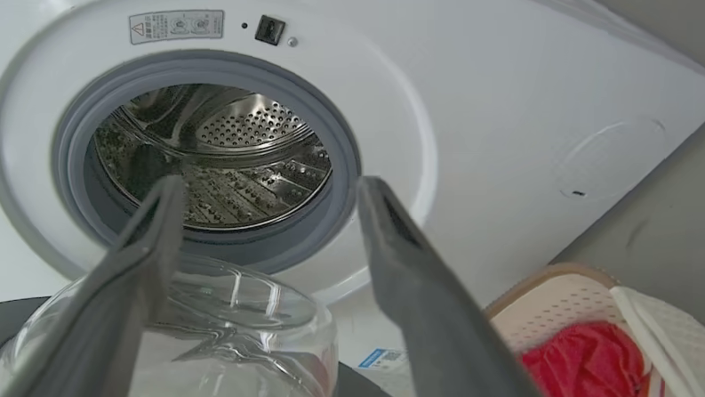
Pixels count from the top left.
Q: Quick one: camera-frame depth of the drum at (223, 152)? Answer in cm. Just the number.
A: 90.8
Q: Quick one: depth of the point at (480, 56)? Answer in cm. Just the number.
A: 40.3
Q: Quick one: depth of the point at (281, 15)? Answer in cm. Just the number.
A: 35.9
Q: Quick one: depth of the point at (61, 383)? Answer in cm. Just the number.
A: 5.7
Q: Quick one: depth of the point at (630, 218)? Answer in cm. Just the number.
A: 59.8
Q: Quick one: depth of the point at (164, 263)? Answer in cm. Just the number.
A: 8.7
